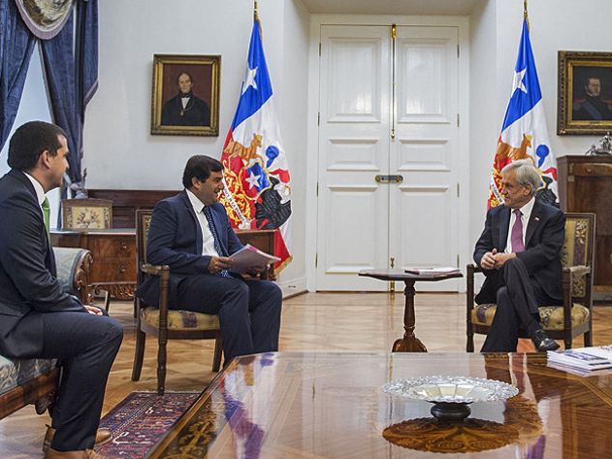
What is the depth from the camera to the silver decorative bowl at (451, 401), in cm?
188.2
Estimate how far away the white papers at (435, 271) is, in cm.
391.6
